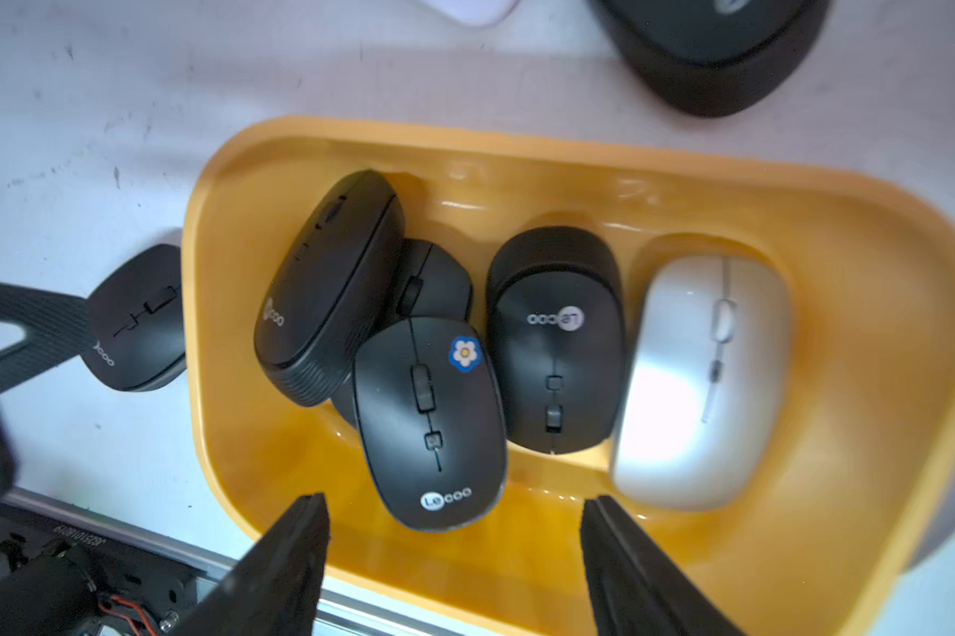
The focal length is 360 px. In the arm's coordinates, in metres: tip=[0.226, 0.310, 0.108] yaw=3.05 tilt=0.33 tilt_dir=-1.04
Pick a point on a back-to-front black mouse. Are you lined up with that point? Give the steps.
Back-to-front black mouse: pixel (555, 342)
Spot straight below the gripper: (492, 420)
Error right in the image ≈ 0.024 m
Error up in the image ≈ 0.027 m
Image right, in the arm's axes = (cos(yaw), sin(yaw)) = (cos(3.05), sin(3.05)) = (-0.996, 0.091)
Image up, in the arm's axes = (-sin(yaw), cos(yaw)) = (-0.091, -0.996)
Move = error right × image right + error up × image up = 0.024 × (-0.996, 0.091) + 0.027 × (-0.091, -0.996) = (-0.026, -0.025) m
Target = tip + move = (0.226, 0.310) + (-0.026, -0.025) = (0.200, 0.285) m
Distance to move = √((-0.026)² + (-0.025)²) = 0.036 m
Lined up (within 0.02 m)? 0.036 ≥ 0.02, so no
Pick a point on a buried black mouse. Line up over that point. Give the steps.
Buried black mouse: pixel (432, 279)
Spot straight below the gripper: (492, 420)
Error right in the image ≈ -0.031 m
Error up in the image ≈ 0.049 m
Image right, in the arm's axes = (cos(yaw), sin(yaw)) = (cos(3.05), sin(3.05)) = (-0.996, 0.091)
Image up, in the arm's axes = (-sin(yaw), cos(yaw)) = (-0.091, -0.996)
Move = error right × image right + error up × image up = -0.031 × (-0.996, 0.091) + 0.049 × (-0.091, -0.996) = (0.026, -0.052) m
Target = tip + move = (0.226, 0.310) + (0.026, -0.052) = (0.252, 0.258) m
Distance to move = √(0.026² + (-0.052)²) = 0.058 m
Already lined up (within 0.02 m)? 0.058 ≥ 0.02, so no
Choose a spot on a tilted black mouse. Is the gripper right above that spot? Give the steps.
Tilted black mouse: pixel (331, 285)
Spot straight below the gripper: (492, 420)
Error right in the image ≈ -0.063 m
Error up in the image ≈ 0.049 m
Image right, in the arm's axes = (cos(yaw), sin(yaw)) = (cos(3.05), sin(3.05)) = (-0.996, 0.091)
Image up, in the arm's axes = (-sin(yaw), cos(yaw)) = (-0.091, -0.996)
Move = error right × image right + error up × image up = -0.063 × (-0.996, 0.091) + 0.049 × (-0.091, -0.996) = (0.058, -0.055) m
Target = tip + move = (0.226, 0.310) + (0.058, -0.055) = (0.284, 0.255) m
Distance to move = √(0.058² + (-0.055)²) = 0.080 m
Lined up (within 0.02 m)? 0.080 ≥ 0.02, so no
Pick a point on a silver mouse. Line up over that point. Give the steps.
Silver mouse: pixel (702, 381)
Spot straight below the gripper: (492, 420)
Error right in the image ≈ 0.081 m
Error up in the image ≈ 0.014 m
Image right, in the arm's axes = (cos(yaw), sin(yaw)) = (cos(3.05), sin(3.05)) = (-0.996, 0.091)
Image up, in the arm's axes = (-sin(yaw), cos(yaw)) = (-0.091, -0.996)
Move = error right × image right + error up × image up = 0.081 × (-0.996, 0.091) + 0.014 × (-0.091, -0.996) = (-0.082, -0.007) m
Target = tip + move = (0.226, 0.310) + (-0.082, -0.007) = (0.144, 0.303) m
Distance to move = √((-0.082)² + (-0.007)²) = 0.082 m
Already lined up (within 0.02 m)? 0.082 ≥ 0.02, so no
